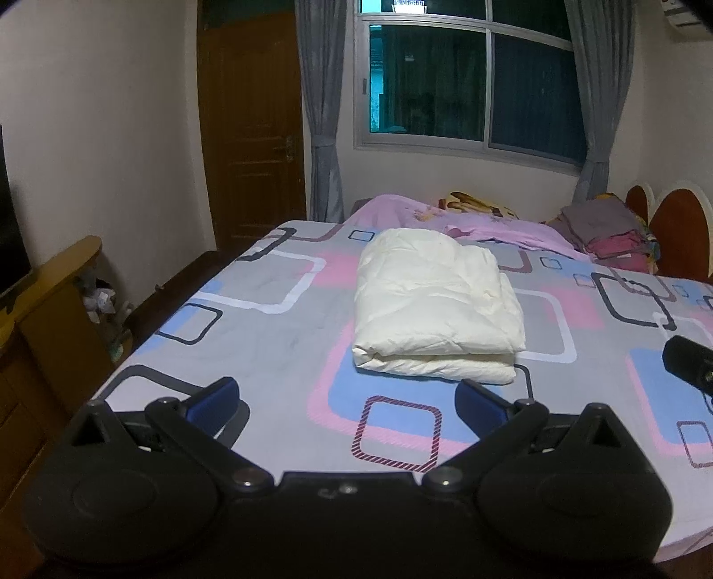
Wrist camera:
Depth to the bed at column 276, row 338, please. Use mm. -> 506 mm
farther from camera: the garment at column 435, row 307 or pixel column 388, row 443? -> The garment at column 435, row 307
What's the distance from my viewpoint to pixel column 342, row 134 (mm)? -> 2020 mm
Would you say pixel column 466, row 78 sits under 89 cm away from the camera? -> No
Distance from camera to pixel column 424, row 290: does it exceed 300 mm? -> Yes
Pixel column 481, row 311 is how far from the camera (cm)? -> 45.2 cm
